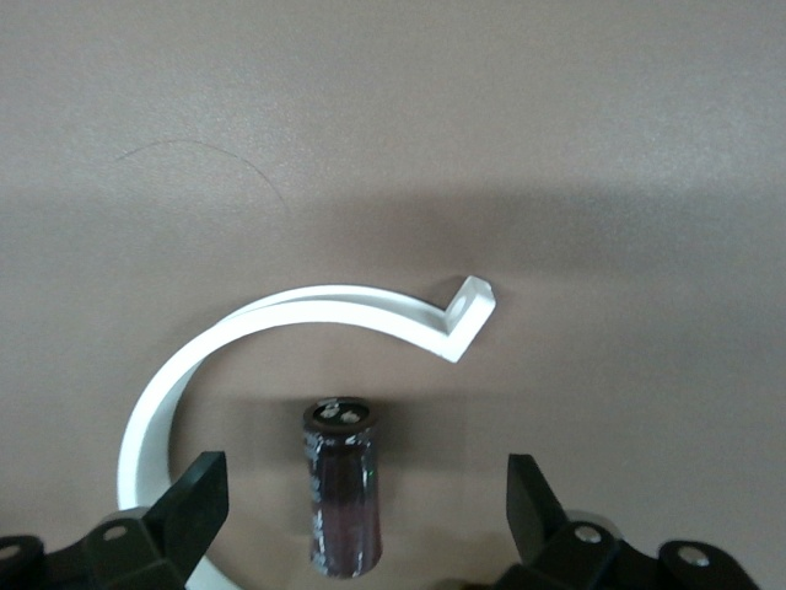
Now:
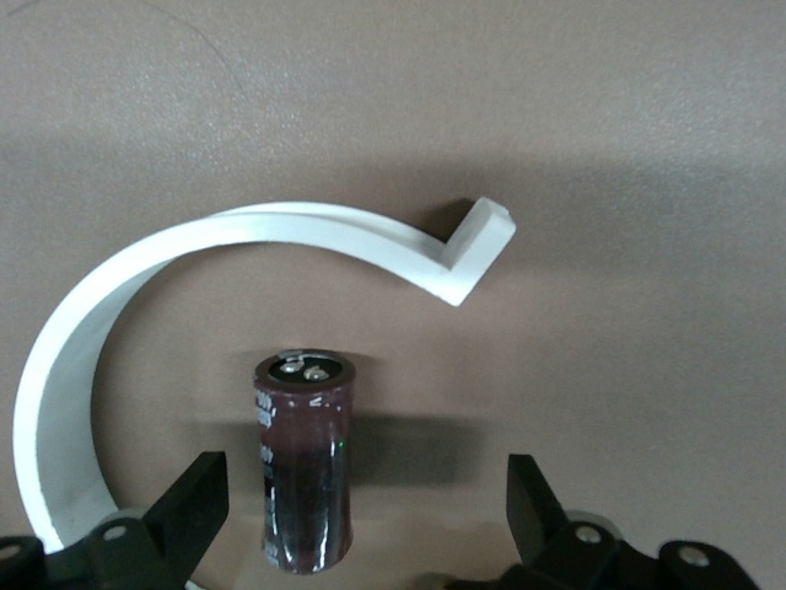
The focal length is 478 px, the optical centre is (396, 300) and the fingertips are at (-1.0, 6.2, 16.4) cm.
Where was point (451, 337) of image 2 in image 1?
[454, 382]
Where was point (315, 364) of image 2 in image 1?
[348, 409]
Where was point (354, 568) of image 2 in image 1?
[385, 574]
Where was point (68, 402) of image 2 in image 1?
[154, 449]
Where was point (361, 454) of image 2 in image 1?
[387, 480]
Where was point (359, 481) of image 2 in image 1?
[386, 502]
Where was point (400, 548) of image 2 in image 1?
[423, 558]
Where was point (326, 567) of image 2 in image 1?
[362, 573]
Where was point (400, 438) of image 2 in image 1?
[418, 466]
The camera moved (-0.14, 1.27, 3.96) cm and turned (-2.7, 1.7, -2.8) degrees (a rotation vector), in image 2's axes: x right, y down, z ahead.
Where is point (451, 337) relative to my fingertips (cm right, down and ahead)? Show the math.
Same point in image 1: (454, 382)
Lens distortion: small
Corrected for the turn = (454, 382) rotated by (2.7, -1.7, 2.8) degrees = (436, 361)
Parallax in y = 361 - 337 = 24 px
Pixels from centre = 361 - 300 = 61 px
Depth = (focal length × move down - pixels from centre × move ahead) / parallax = (478 × 1.27 - 61 × 3.96) / 24 = (607.06 - 241.56) / 24 = 365.5 / 24 = 15.2 cm
Right of the camera = (x - centre x) × depth / focal length = (451 - 396) × 15.2 / 478 = 1.7 cm
Down from the camera = (y - centre y) × depth / focal length = (337 - 300) × 15.2 / 478 = 1.2 cm
Offset = (right, down, depth) - fingertips = (1.7, 1.2, 15.2) - (-1.0, 6.2, 16.4) = (2.7, -5.0, -1.2) cm
If I closed now, would that point be between the fingertips? no
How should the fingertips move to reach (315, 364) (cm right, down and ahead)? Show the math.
Same point in image 1: (348, 409)
Lens distortion: small
Corrected for the turn = (348, 409) rotated by (2.7, -1.7, 2.8) degrees = (329, 383)
Parallax in y = 383 - 364 = 19 px
Pixels from centre = 383 - 300 = 83 px
Depth = (focal length × move down - pixels from centre × move ahead) / parallax = (478 × 1.27 - 83 × 3.96) / 19 = (607.06 - 328.68) / 19 = 278.38 / 19 = 14.7 cm
Right of the camera = (x - centre x) × depth / focal length = (315 - 396) × 14.7 / 478 = -2.5 cm
Down from the camera = (y - centre y) × depth / focal length = (364 - 300) × 14.7 / 478 = 2.0 cm
Offset = (right, down, depth) - fingertips = (-2.5, 2.0, 14.7) - (-1.0, 6.2, 16.4) = (-1.5, -4.2, -1.7) cm
If I closed now, would that point be between the fingertips? no
